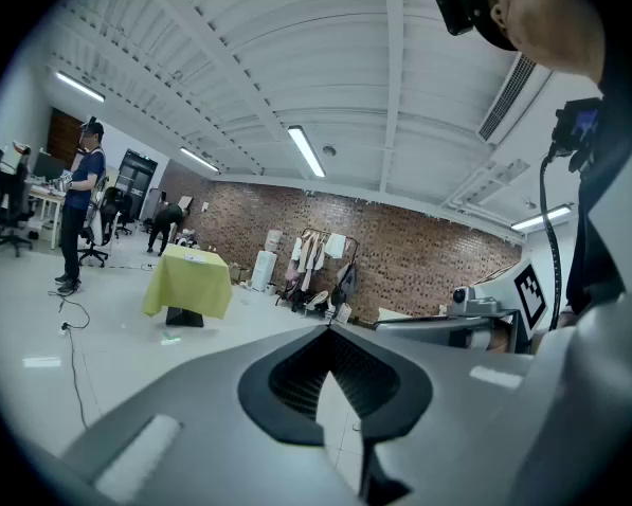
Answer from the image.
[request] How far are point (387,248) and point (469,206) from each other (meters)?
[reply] They're about 1.71 meters apart.
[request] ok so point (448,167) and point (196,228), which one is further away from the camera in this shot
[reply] Point (196,228) is more distant.
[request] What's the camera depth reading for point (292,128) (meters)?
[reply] Looks like 1.68 meters.
